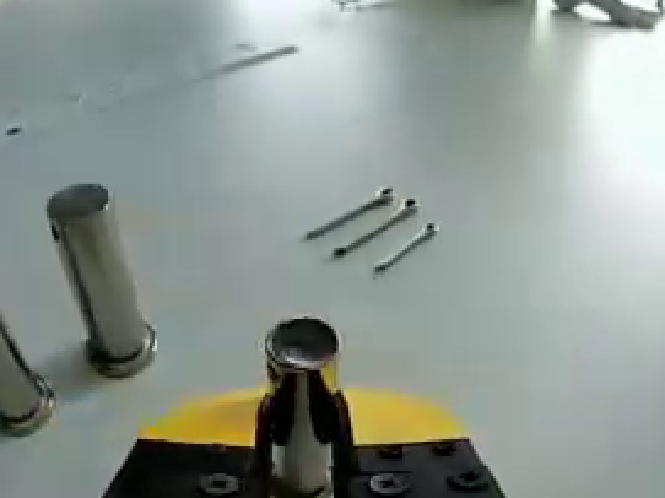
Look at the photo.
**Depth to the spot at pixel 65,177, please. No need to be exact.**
26 centimeters

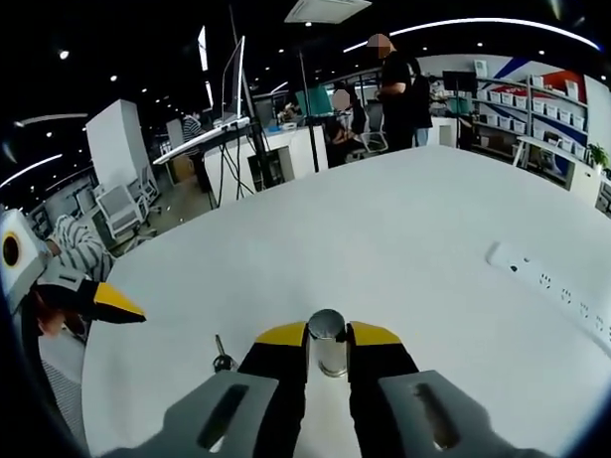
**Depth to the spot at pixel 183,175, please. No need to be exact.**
419 centimeters

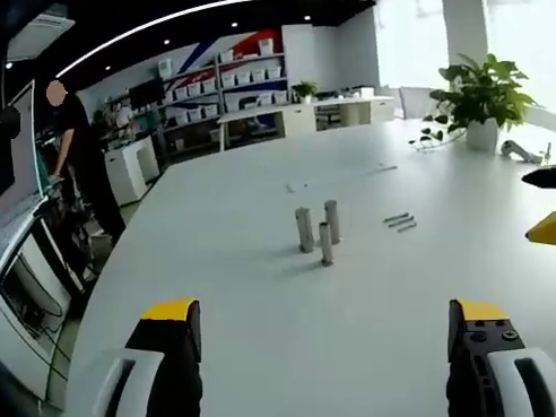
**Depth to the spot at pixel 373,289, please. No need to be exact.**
26 centimeters

